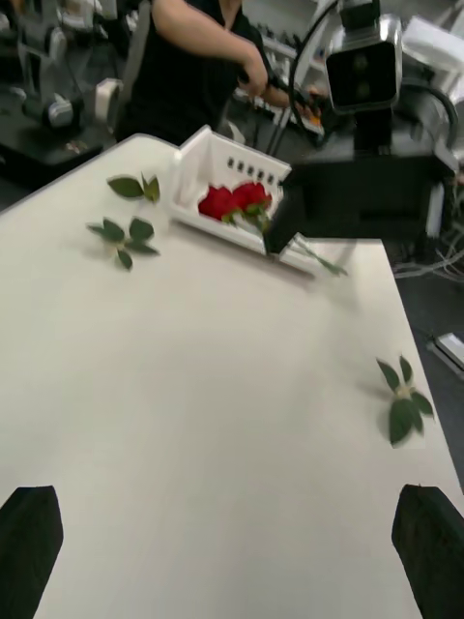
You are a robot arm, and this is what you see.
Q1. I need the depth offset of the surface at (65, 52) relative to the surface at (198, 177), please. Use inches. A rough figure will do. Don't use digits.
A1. forty-five inches

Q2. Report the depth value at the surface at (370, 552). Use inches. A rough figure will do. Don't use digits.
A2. fifteen inches

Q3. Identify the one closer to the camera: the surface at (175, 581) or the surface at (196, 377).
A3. the surface at (175, 581)

